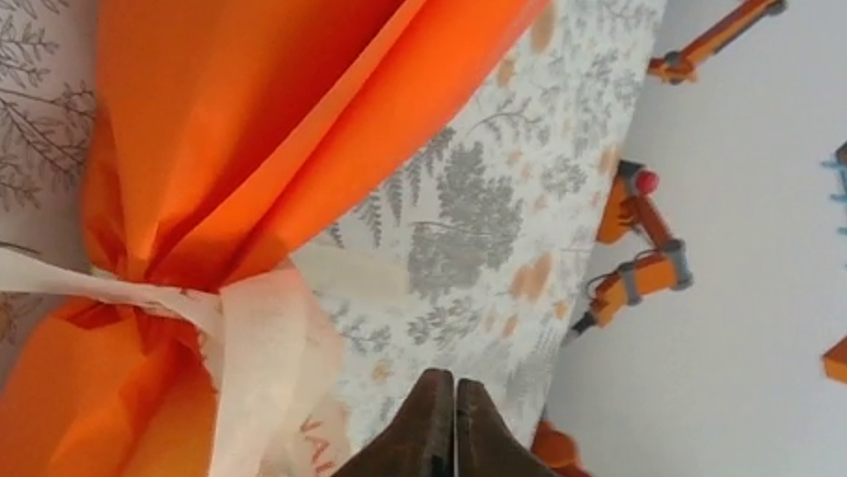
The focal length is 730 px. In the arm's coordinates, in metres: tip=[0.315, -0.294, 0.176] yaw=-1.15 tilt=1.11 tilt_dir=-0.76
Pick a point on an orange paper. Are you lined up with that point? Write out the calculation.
Orange paper: pixel (308, 6)
Where the gripper would land if it went straight down: (69, 260)
Error right in the image ≈ 0.061 m
Error up in the image ≈ 0.060 m
Image right, in the arm's axes = (cos(yaw), sin(yaw)) = (cos(-1.15), sin(-1.15)) = (0.408, -0.913)
Image up, in the arm's axes = (-sin(yaw), cos(yaw)) = (0.913, 0.408)
Move = error right × image right + error up × image up = 0.061 × (0.408, -0.913) + 0.060 × (0.913, 0.408) = (0.080, -0.031) m
New position = tip + move = (0.315, -0.294) + (0.080, -0.031) = (0.395, -0.325) m
Distance to move = √(0.080² + (-0.031)²) = 0.086 m
Lined up (within 0.02 m)? 0.086 ≥ 0.02, so no
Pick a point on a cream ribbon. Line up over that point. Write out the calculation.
Cream ribbon: pixel (270, 341)
Where the gripper would land if it went straight down: (69, 260)
Error right in the image ≈ 0.019 m
Error up in the image ≈ -0.022 m
Image right, in the arm's axes = (cos(yaw), sin(yaw)) = (cos(-1.15), sin(-1.15)) = (0.408, -0.913)
Image up, in the arm's axes = (-sin(yaw), cos(yaw)) = (0.913, 0.408)
Move = error right × image right + error up × image up = 0.019 × (0.408, -0.913) + (-0.022) × (0.913, 0.408) = (-0.012, -0.026) m
New position = tip + move = (0.315, -0.294) + (-0.012, -0.026) = (0.303, -0.320) m
Distance to move = √((-0.012)² + (-0.026)²) = 0.029 m
Already lined up (within 0.02 m)? 0.029 ≥ 0.02, so no
